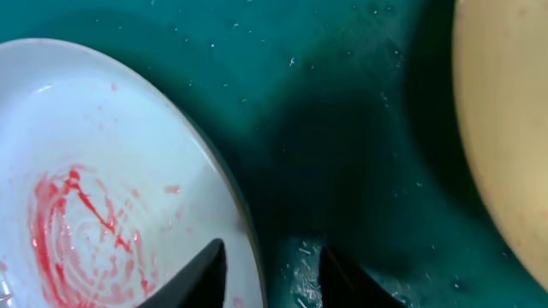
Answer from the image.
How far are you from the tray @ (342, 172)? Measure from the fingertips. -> 37 mm away.
